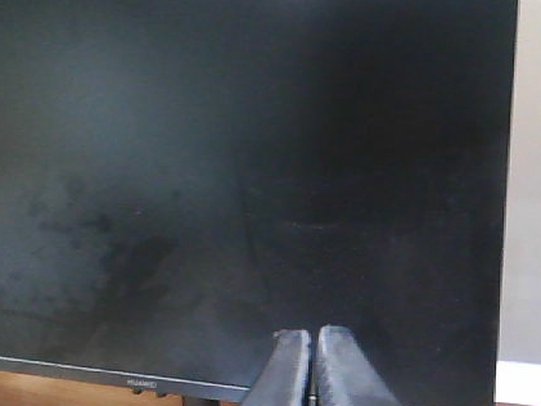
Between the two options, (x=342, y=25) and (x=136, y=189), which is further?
(x=136, y=189)

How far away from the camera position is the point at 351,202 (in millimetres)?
450

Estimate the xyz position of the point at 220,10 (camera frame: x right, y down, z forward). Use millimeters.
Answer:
(-34, -132, 446)

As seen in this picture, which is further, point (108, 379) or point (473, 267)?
point (108, 379)

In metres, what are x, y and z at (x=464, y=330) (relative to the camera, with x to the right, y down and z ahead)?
(0.136, 0.090, 0.438)

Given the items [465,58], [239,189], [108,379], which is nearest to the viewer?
[465,58]

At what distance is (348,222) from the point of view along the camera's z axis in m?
0.453

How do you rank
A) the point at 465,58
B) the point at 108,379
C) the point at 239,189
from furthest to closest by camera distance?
the point at 108,379 > the point at 239,189 > the point at 465,58

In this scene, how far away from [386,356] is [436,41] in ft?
0.735

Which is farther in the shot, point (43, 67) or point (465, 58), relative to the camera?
point (43, 67)

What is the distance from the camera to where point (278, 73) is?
44.3cm

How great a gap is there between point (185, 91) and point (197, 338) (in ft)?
0.628

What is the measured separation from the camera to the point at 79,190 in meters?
0.508

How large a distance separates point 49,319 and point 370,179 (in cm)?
29.5

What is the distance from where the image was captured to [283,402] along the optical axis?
0.088 m

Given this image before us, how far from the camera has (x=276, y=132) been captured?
453mm

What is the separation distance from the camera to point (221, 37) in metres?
0.450

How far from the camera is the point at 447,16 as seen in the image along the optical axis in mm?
405

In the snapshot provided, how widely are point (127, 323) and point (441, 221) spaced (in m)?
0.263

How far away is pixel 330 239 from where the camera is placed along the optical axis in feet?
1.504

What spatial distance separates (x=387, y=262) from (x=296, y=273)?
68mm

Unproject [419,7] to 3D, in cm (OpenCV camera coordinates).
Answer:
(9.6, -12.6, 40.8)

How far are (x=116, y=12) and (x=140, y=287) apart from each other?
207 millimetres
